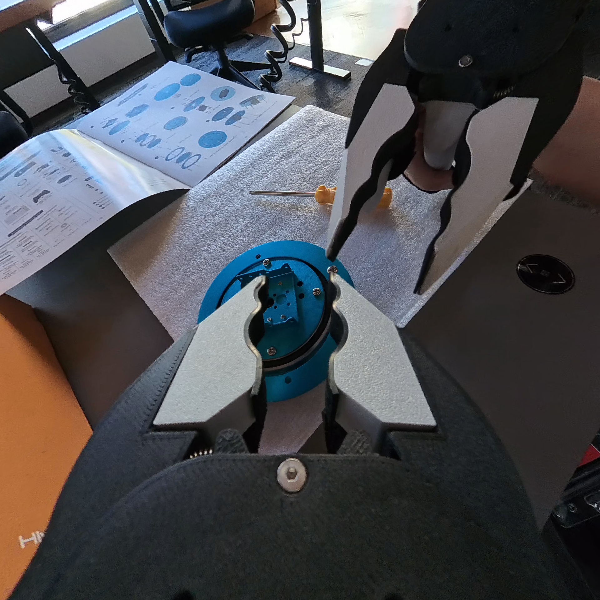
The point at 148,198 appears at a camera distance of 30.0 cm.
Going straight from the point at 51,342 to the point at 346,68 covers 239.7 cm.
The point at 188,83 has a depth from the camera of 41.8 cm.
Looking through the camera, the point at 357,381 is about 7.4 cm away.
Ranking the point at 346,68 and the point at 51,342 by depth, the farther comes out as the point at 346,68.
The depth of the point at 326,17 is 229.6 cm.
The estimated depth of the point at 414,14 from the camera is 206.7 cm.
